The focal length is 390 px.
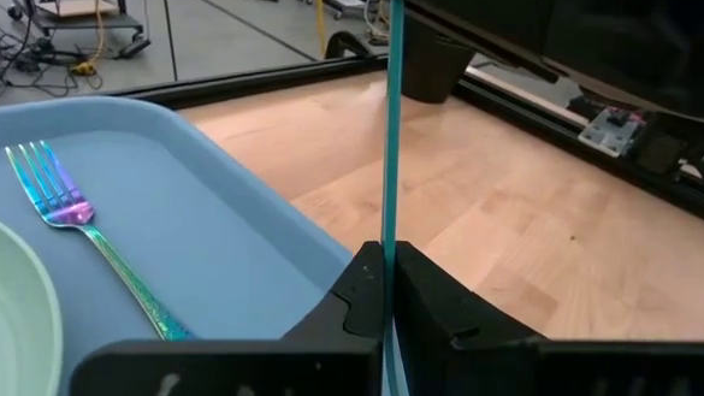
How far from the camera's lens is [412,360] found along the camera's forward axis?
0.259 feet

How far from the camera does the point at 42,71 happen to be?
1.99 m

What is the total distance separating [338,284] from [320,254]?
0.16m

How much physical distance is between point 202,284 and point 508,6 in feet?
0.67

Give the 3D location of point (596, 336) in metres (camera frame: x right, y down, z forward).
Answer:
(0.161, 0.092, 0.258)

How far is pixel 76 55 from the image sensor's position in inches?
84.29

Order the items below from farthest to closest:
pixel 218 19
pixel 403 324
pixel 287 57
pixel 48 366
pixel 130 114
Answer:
pixel 218 19
pixel 287 57
pixel 130 114
pixel 48 366
pixel 403 324

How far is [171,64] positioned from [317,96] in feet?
7.75

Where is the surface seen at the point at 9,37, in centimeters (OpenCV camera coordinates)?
(-182.6, -85.2, 202.5)

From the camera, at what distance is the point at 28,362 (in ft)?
0.53

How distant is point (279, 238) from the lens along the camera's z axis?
9.92 inches

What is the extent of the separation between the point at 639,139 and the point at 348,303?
0.52 metres

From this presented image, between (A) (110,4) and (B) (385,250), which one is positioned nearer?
(B) (385,250)

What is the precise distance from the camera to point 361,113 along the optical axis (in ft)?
1.48

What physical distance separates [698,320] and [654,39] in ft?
1.02

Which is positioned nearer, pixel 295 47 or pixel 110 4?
pixel 110 4

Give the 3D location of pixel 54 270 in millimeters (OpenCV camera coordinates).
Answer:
(-160, 39, 206)

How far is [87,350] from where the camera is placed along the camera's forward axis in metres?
0.18

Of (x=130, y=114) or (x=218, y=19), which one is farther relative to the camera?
(x=218, y=19)

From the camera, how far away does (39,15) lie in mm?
2168

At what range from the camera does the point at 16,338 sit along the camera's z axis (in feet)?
0.56

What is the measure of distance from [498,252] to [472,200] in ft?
0.21

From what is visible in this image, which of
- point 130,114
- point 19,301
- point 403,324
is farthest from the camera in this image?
point 130,114
